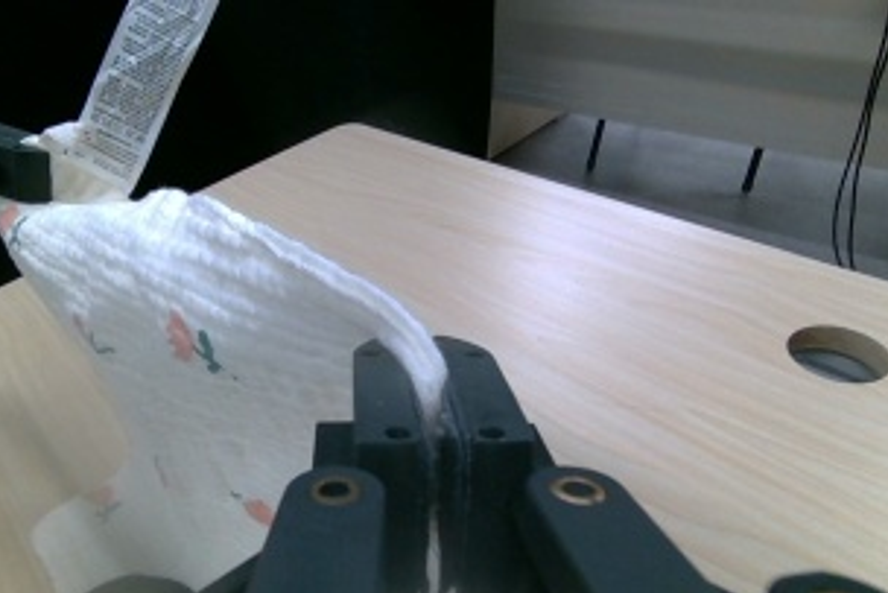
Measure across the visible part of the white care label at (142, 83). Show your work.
True size ≈ 2.9 cm
Endpoints: (103, 65), (170, 96)
Size in pixels = sqrt((170 - 103)^2 + (96 - 65)^2) = 74 px
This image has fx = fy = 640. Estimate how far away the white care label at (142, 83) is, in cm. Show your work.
Depth = focal length * true size / size in pixels = 640 * 2.9 / 74 = 25.1 cm
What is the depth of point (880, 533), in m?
0.276
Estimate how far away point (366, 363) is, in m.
0.101
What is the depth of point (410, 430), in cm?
8.1
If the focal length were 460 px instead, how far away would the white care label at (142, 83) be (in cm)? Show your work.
Depth = focal length * true size / size in pixels = 460 * 2.9 / 74 = 18.0 cm
